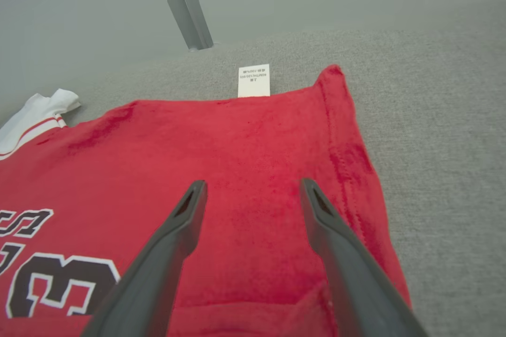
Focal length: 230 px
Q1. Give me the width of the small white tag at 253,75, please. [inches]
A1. around 1.0 in

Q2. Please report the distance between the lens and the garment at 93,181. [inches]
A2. around 7.1 in

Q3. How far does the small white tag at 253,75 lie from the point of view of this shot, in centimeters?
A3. around 19.2 cm

